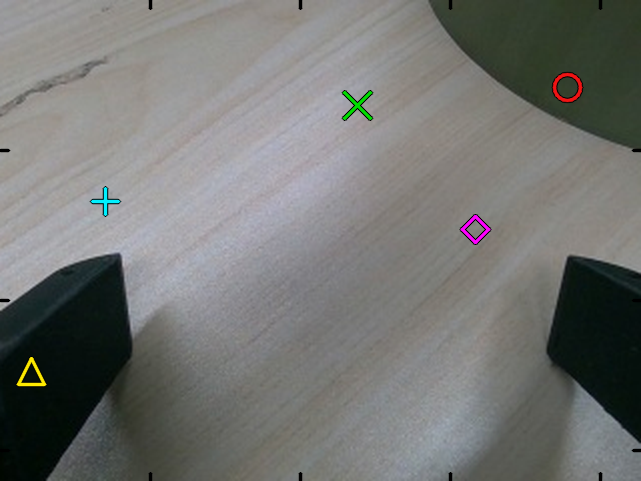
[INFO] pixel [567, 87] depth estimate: 12.4 centimeters
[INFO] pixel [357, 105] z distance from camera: 13.2 centimeters
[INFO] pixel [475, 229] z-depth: 11.4 centimeters
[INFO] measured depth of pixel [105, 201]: 11.3 centimeters
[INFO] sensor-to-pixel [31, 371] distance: 5.6 centimeters
